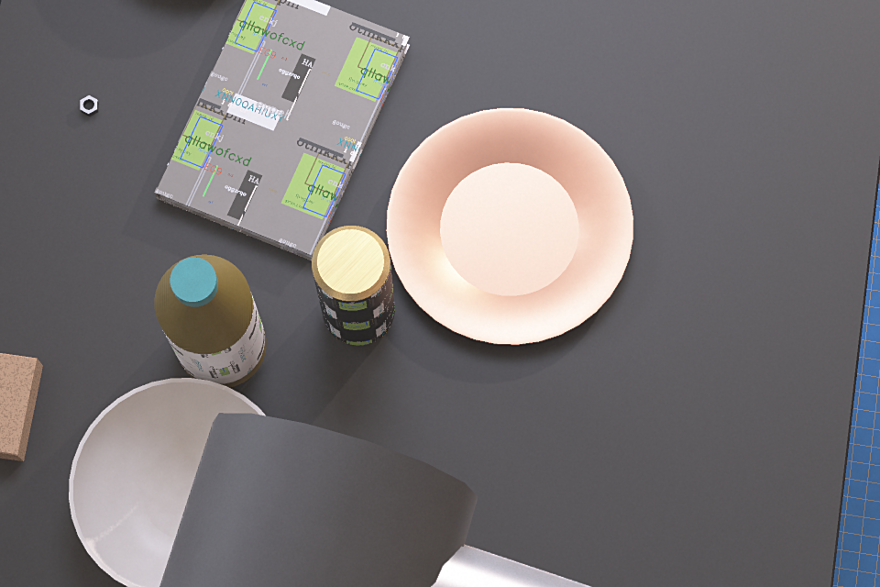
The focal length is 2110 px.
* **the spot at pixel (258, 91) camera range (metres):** 1.57
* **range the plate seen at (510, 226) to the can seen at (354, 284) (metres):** 0.19
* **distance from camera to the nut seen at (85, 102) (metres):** 1.59
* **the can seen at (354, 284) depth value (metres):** 1.41
